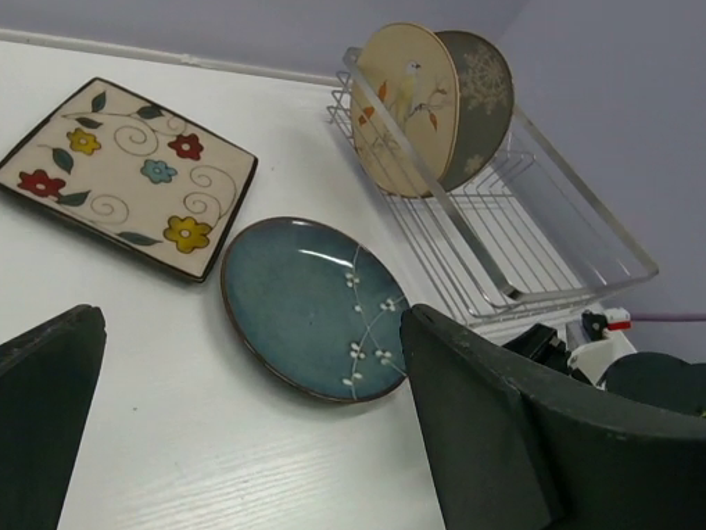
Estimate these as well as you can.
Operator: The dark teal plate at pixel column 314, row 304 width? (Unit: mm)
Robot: About 209 mm
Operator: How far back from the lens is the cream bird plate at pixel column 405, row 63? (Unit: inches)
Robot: About 24.4 in
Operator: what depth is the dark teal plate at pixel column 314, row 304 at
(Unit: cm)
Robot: About 54.5 cm
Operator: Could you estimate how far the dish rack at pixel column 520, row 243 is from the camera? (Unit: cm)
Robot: About 79.6 cm
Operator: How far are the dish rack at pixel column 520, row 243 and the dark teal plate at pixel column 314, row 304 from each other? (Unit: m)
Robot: About 0.415 m
